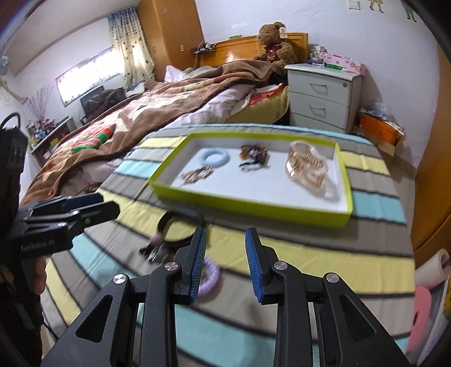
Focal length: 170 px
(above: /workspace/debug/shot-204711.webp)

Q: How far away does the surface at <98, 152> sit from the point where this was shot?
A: 52.9 cm
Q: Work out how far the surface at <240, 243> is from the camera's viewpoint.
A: 18.6 cm
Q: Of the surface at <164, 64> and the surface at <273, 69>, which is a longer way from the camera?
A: The surface at <164, 64>
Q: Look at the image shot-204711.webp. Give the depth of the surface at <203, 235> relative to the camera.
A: 10.9 cm
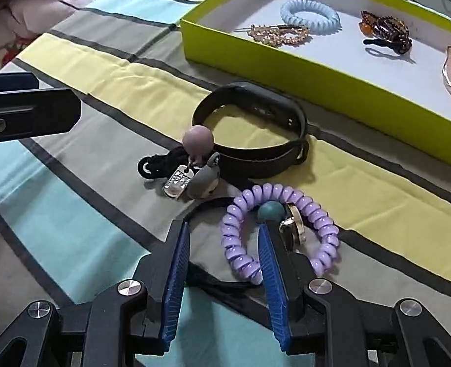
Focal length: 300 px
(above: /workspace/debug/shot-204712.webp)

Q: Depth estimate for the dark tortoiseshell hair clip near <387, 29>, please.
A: 21.0 cm
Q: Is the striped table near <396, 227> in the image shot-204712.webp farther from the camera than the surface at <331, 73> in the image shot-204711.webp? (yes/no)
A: No
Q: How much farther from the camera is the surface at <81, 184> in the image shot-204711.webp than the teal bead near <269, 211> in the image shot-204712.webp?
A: 38.3 cm
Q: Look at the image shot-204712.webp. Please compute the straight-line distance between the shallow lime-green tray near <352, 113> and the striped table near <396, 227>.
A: 7.2 cm
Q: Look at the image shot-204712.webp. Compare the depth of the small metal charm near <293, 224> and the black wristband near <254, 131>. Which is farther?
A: The black wristband
